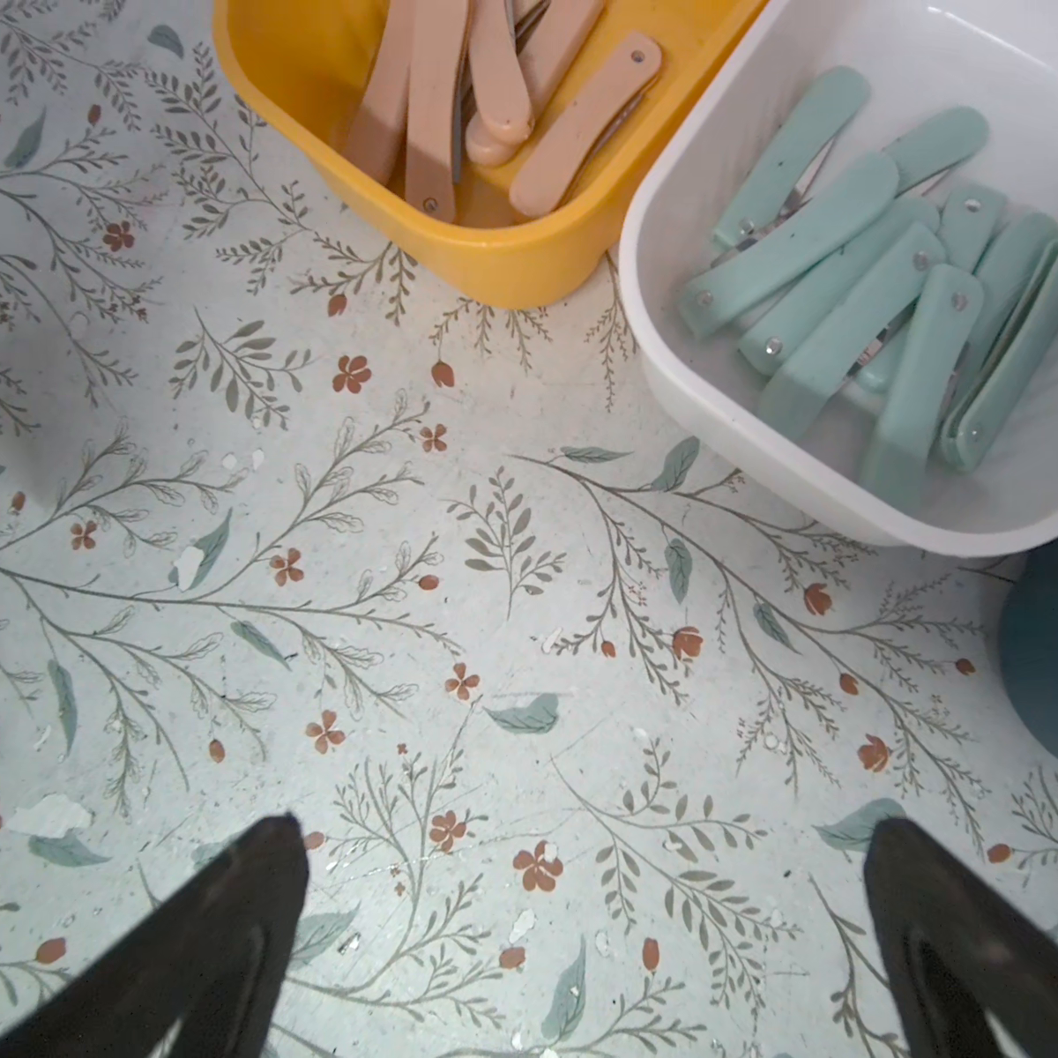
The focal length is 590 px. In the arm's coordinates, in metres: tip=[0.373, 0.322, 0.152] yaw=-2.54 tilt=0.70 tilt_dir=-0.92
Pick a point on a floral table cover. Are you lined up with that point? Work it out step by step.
Floral table cover: pixel (378, 582)
Going straight down, the gripper lands at: (602, 751)
Error right in the image: about -0.091 m
Error up in the image: about 0.060 m
Image right, in the arm's axes = (cos(yaw), sin(yaw)) = (cos(-2.54), sin(-2.54)) = (-0.824, -0.566)
Image up, in the arm's axes = (-sin(yaw), cos(yaw)) = (0.566, -0.824)
Move = error right * image right + error up * image up = -0.091 * (-0.824, -0.566) + 0.060 * (0.566, -0.824) = (0.109, 0.002) m
New position = tip + move = (0.373, 0.322) + (0.109, 0.002) = (0.482, 0.324) m
Length of the move = sqrt(0.109^2 + 0.002^2) = 0.109 m
Lined up (within 0.02 m)? 0.109 >= 0.02, so no
